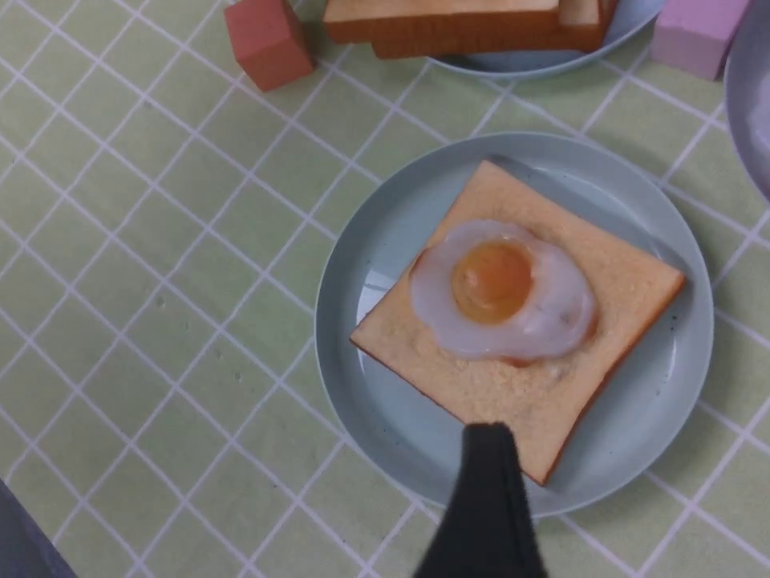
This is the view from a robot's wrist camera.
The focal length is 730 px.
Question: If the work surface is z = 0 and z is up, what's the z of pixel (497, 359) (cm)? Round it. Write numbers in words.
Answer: Two centimetres

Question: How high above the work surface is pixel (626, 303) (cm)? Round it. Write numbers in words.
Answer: Two centimetres

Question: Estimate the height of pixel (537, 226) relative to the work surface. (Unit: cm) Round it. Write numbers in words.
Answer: Two centimetres

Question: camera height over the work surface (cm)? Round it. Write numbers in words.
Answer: Thirty-six centimetres

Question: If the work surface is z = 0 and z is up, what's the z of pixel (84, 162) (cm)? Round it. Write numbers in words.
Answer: Zero centimetres

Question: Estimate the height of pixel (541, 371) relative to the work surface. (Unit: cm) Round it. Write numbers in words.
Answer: Two centimetres

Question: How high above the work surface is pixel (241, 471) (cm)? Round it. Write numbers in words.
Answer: Zero centimetres

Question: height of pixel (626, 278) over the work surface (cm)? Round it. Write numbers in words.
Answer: Two centimetres

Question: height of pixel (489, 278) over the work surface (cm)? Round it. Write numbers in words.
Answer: Three centimetres

